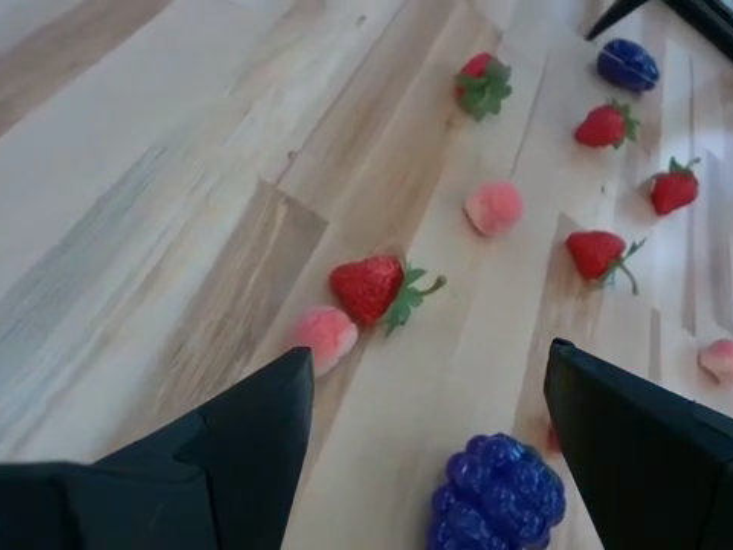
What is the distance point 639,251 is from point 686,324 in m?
0.06

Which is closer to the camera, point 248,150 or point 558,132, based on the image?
point 248,150

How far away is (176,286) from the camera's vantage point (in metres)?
0.21

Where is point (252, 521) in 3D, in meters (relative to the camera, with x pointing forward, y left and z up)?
(0.071, 0.016, -0.036)

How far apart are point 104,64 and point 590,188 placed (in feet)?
1.05

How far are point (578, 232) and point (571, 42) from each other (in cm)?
22.9

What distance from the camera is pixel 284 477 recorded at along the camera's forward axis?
0.278 feet

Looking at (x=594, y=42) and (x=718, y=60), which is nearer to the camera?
(x=594, y=42)

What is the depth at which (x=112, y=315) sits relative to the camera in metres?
0.19

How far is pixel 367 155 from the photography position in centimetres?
28.3

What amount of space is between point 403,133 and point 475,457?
19.3 centimetres

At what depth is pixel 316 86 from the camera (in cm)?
28.8

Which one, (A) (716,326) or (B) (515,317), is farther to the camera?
(A) (716,326)

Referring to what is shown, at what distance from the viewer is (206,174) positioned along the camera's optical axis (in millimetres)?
235

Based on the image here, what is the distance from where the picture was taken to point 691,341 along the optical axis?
1.122 ft

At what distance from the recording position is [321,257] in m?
0.24

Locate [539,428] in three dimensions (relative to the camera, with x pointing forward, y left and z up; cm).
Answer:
(25.7, -9.1, -8.1)

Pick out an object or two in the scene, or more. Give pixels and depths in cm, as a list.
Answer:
- strawberry [374,286]: 22.2 cm
